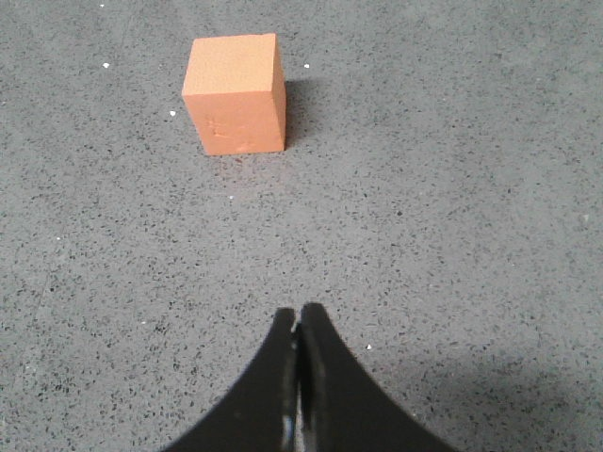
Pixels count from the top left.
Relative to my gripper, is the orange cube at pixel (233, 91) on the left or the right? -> left
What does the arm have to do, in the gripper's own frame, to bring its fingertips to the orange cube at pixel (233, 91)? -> left: 4.7 centimeters, up: 4.0 centimeters, forward: 21.3 centimeters
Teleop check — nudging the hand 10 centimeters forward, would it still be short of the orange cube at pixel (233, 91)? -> yes
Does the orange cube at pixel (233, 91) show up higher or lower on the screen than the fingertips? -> higher
